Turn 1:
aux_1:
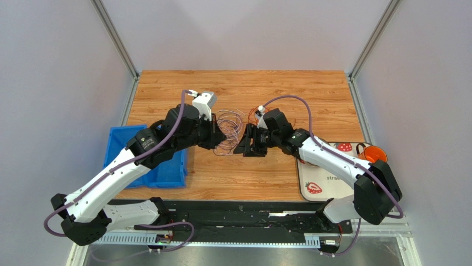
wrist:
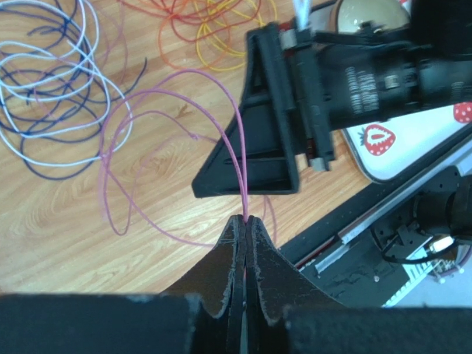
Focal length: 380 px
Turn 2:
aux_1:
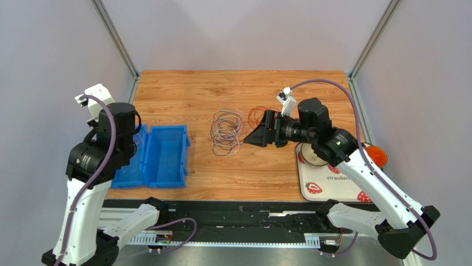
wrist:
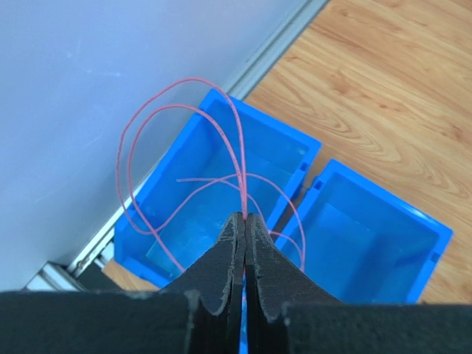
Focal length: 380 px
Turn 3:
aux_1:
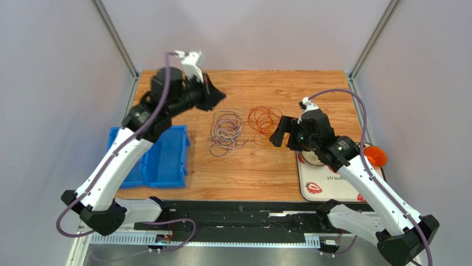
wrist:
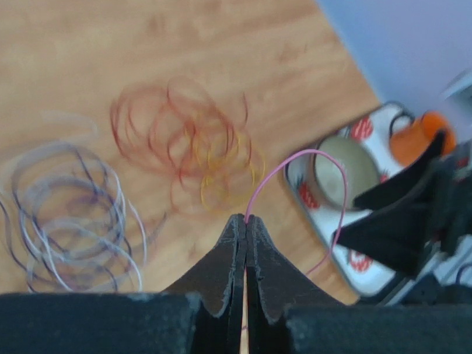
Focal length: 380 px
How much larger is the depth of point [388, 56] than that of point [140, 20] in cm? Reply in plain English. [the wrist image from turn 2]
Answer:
About 20.2 centimetres.
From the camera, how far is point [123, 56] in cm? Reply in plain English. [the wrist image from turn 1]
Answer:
About 42.8 centimetres.
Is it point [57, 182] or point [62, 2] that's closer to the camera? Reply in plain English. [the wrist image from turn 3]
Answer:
point [57, 182]
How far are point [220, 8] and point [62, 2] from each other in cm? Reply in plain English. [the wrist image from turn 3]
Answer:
Somewhere around 26.3 centimetres.
